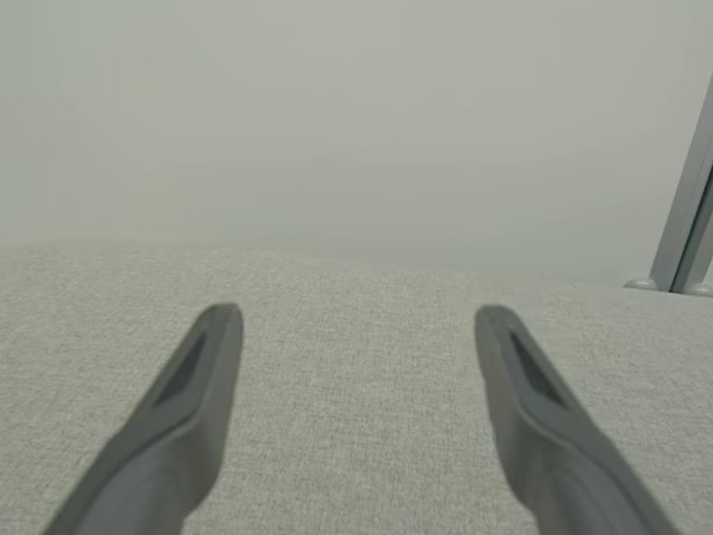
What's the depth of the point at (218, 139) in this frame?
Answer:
28.5 inches
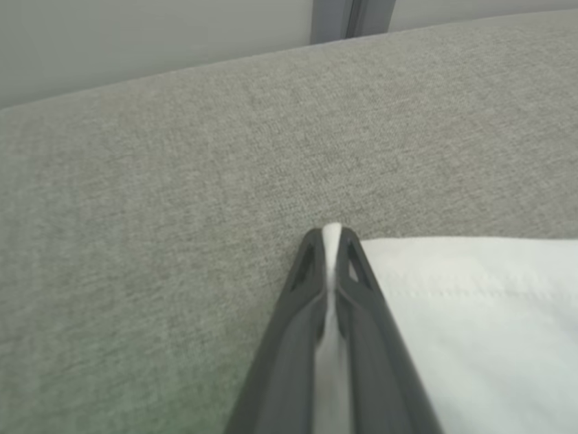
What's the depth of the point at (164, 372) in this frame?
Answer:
3.1 inches
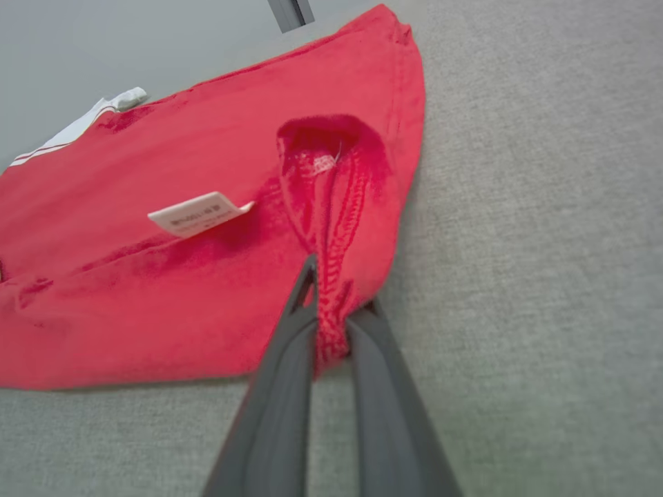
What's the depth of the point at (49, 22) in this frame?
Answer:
22.7 inches
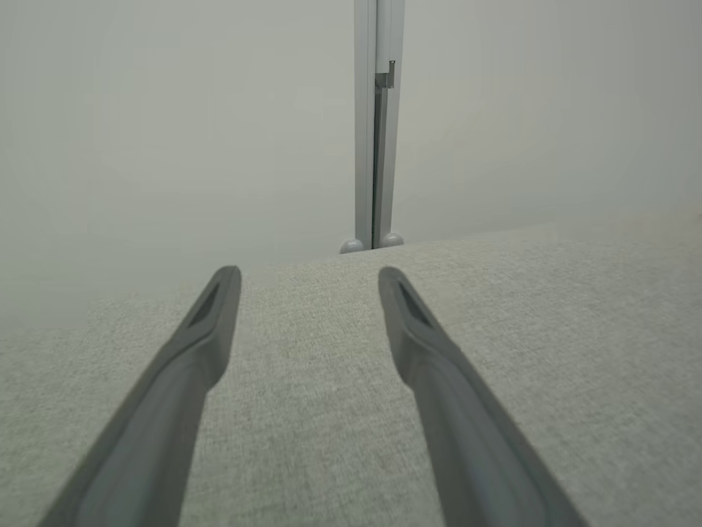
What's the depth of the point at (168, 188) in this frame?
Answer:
18.2 inches
